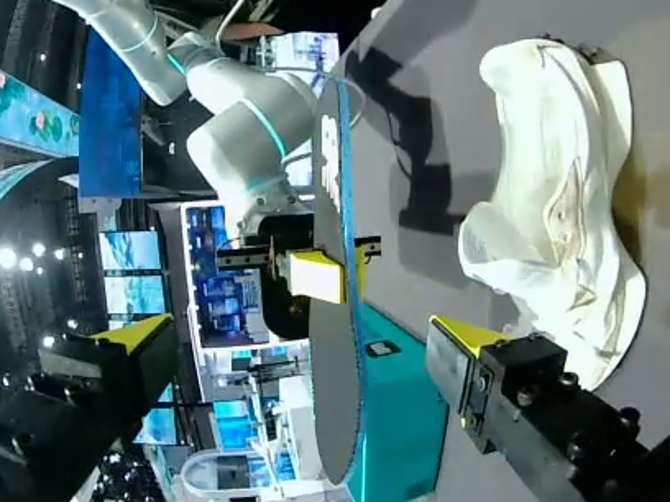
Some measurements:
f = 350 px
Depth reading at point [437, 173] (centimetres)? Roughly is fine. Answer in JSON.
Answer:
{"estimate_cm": 48}
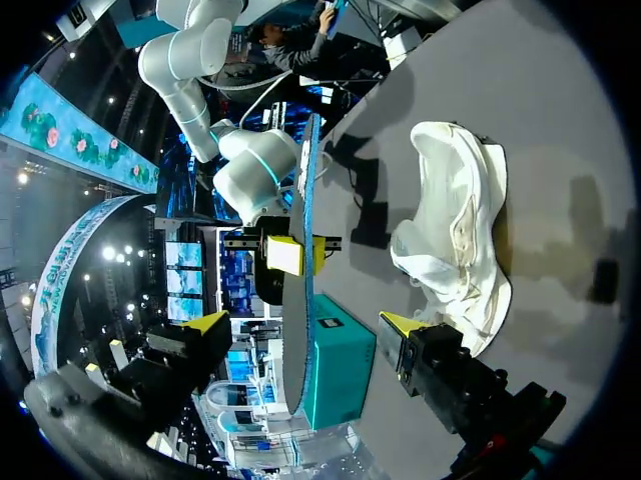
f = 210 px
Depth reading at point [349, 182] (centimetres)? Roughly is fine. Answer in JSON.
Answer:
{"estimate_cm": 59}
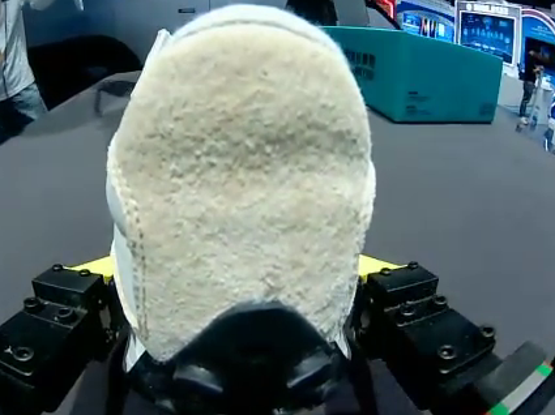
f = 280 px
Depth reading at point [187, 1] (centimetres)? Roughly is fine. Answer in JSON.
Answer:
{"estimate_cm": 181}
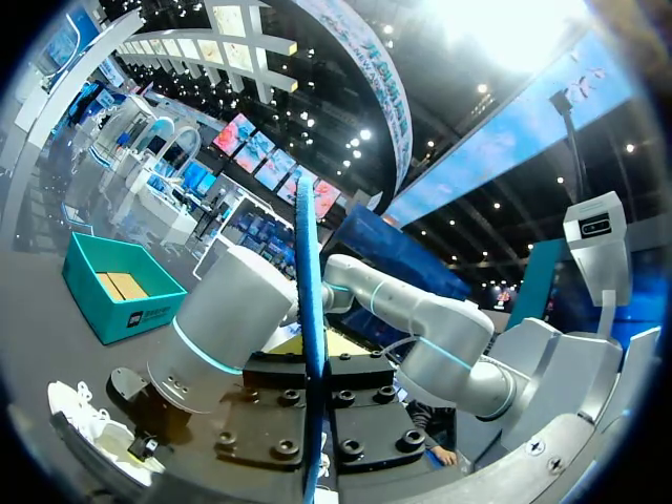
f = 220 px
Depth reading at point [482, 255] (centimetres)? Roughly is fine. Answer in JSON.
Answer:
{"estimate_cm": 586}
